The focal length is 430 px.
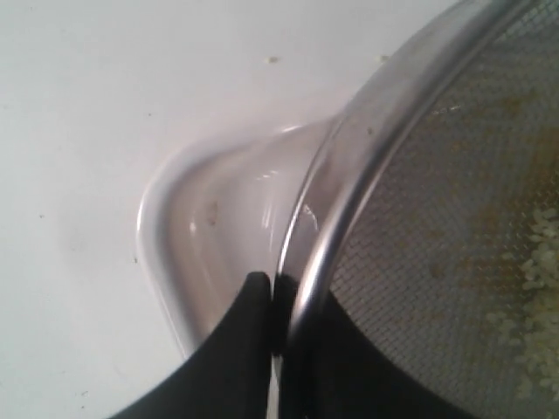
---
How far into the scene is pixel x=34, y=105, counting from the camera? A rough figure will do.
~124 millimeters

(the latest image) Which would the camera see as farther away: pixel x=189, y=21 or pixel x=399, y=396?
pixel x=189, y=21

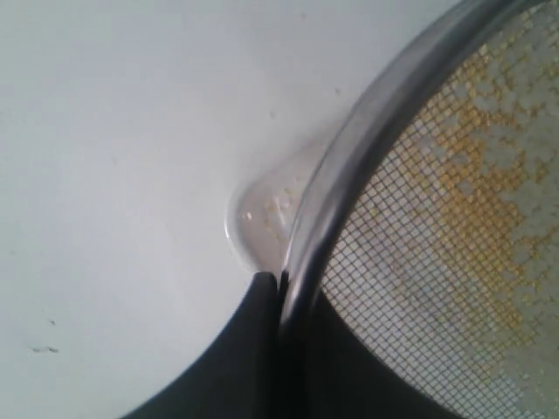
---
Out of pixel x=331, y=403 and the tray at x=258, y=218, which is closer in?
pixel x=331, y=403

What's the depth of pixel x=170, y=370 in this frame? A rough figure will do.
~239 millimeters

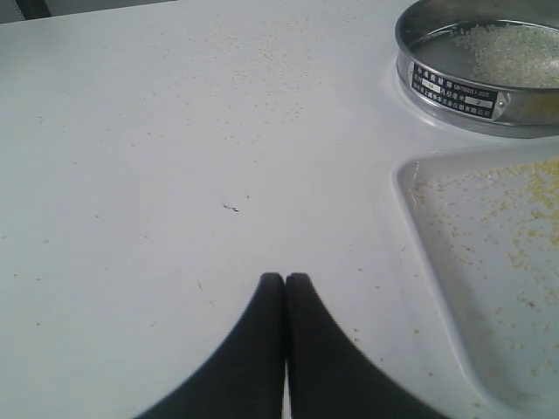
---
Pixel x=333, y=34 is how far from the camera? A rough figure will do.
~514 millimeters

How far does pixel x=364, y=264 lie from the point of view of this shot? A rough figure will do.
~272 millimeters

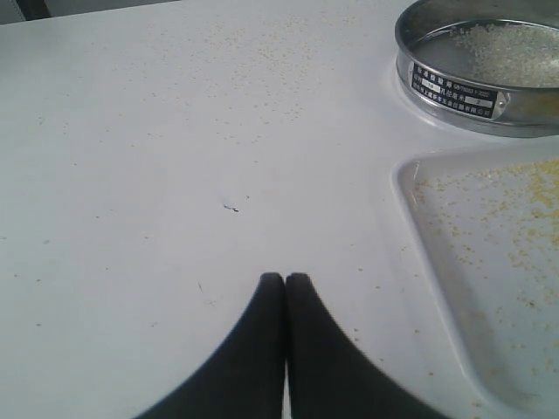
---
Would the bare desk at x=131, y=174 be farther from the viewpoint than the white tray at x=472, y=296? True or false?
true

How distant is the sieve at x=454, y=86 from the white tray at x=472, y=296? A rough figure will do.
~172 millimeters

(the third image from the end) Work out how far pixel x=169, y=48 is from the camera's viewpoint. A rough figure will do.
~213 millimeters

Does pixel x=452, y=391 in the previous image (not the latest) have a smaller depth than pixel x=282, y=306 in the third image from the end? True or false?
false

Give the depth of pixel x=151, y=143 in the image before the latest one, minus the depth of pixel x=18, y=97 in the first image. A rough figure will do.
270 millimeters

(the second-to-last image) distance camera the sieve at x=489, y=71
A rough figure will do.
~412 millimeters

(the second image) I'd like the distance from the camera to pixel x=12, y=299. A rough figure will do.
~231 millimeters

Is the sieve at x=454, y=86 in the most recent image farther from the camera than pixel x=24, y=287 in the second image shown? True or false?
true

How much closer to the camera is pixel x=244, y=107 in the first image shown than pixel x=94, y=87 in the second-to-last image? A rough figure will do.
346 millimeters

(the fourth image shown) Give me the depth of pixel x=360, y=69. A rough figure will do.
~452 millimeters

